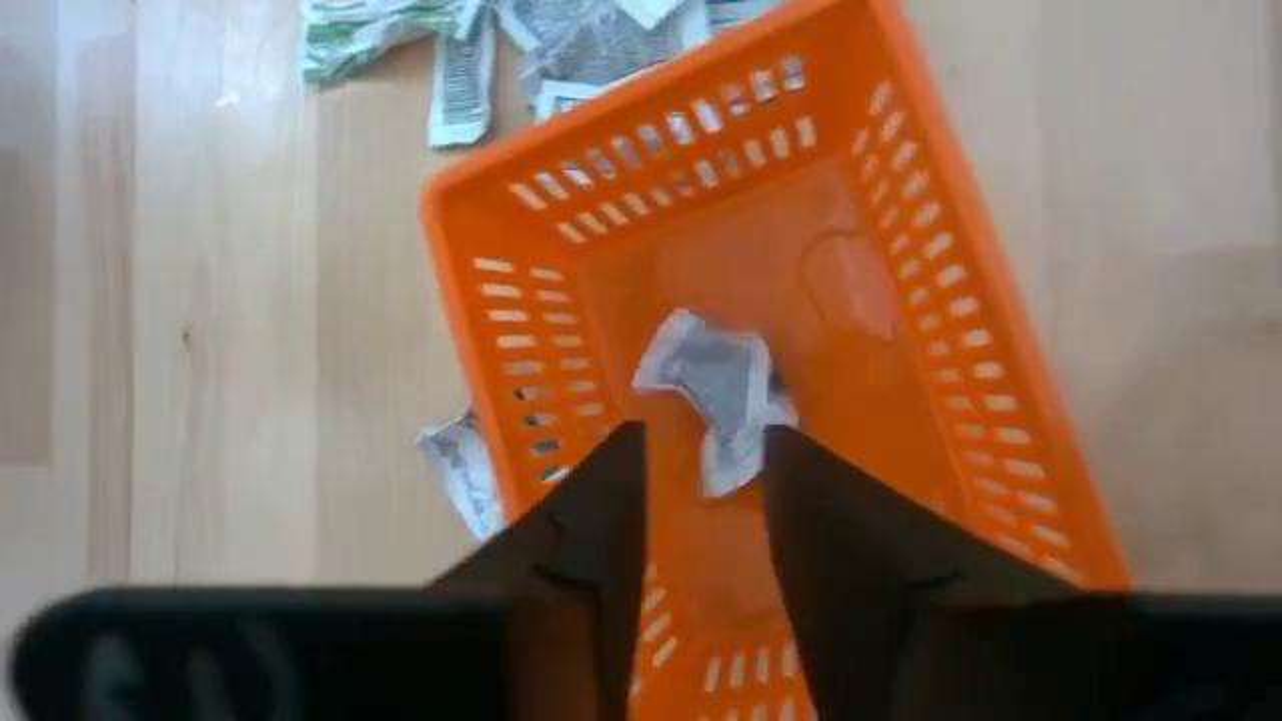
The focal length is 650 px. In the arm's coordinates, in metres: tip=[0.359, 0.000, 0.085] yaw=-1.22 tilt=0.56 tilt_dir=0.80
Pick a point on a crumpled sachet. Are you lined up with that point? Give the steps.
Crumpled sachet: at (714, 391)
Going straight down, the gripper lands at: (755, 463)
Gap right in the picture: about -0.010 m
Gap up in the picture: about 0.021 m
Picture right, in the arm's axes = (cos(yaw), sin(yaw)) = (cos(-1.22), sin(-1.22)) = (0.344, -0.939)
Picture up, in the arm's axes = (-sin(yaw), cos(yaw)) = (0.939, 0.344)
Move = gap right * picture right + gap up * picture up = -0.010 * (0.344, -0.939) + 0.021 * (0.939, 0.344) = (0.016, 0.017) m
New position = tip + move = (0.359, 0.000) + (0.016, 0.017) = (0.375, 0.017) m
Distance to move = sqrt(0.016^2 + 0.017^2) = 0.023 m
Lined up (within 0.02 m)? 0.023 >= 0.02, so no
